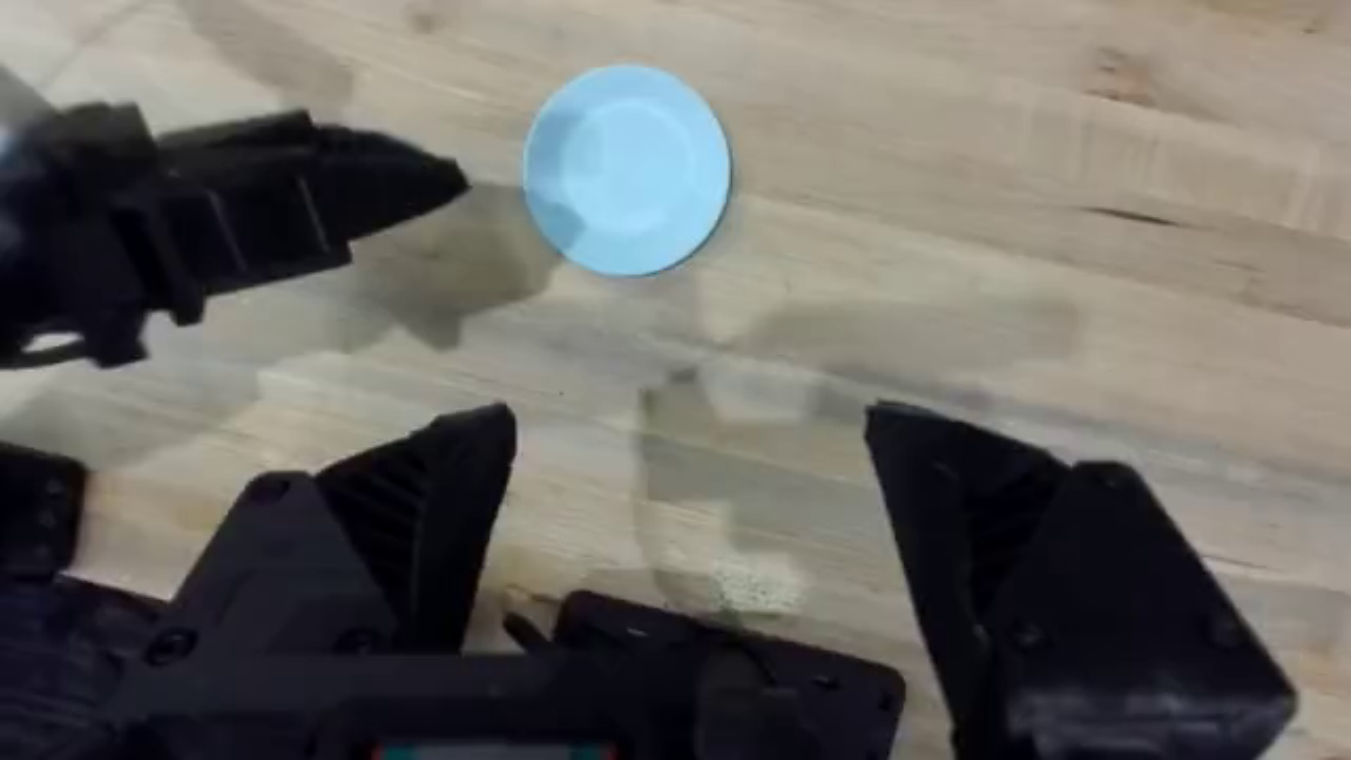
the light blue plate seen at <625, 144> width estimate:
11.5 centimetres.
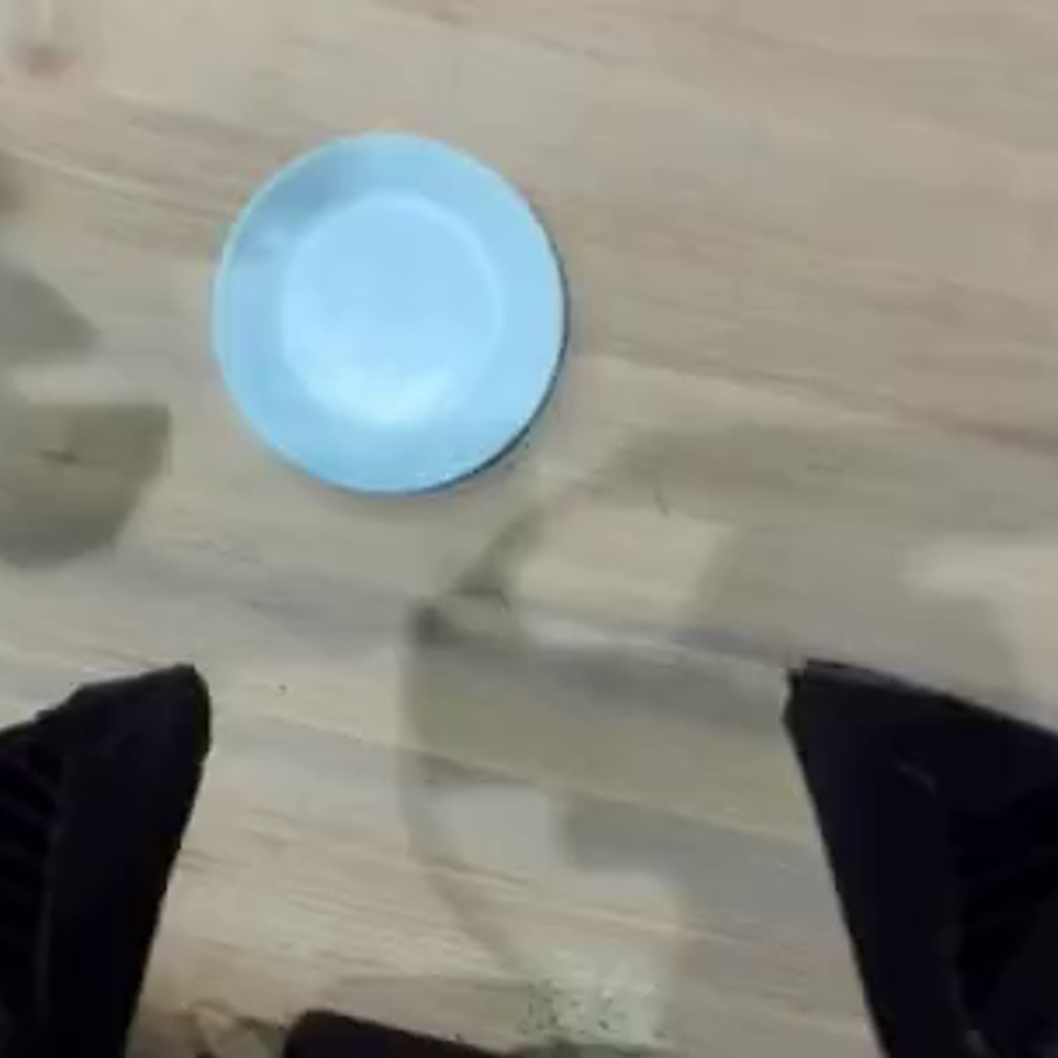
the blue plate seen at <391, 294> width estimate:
11.4 centimetres.
